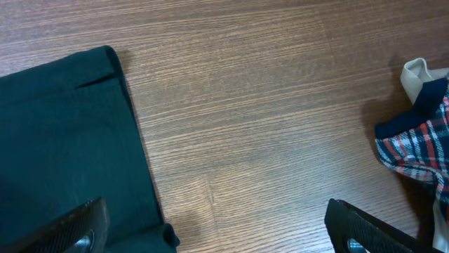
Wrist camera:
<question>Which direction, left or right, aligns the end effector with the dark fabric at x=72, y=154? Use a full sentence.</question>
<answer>With respect to the fingers, the dark fabric at x=72, y=154 is located on the left.</answer>
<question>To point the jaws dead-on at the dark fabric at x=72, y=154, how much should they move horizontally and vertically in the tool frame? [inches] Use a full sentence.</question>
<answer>The in-plane displacement from the gripper axis to the dark fabric at x=72, y=154 amounts to 5.9 inches left and 1.9 inches down.</answer>
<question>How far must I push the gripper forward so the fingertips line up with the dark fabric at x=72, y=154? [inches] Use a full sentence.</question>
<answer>The remaining forward travel before the fingers are even with the dark fabric at x=72, y=154 is 4.7 inches.</answer>
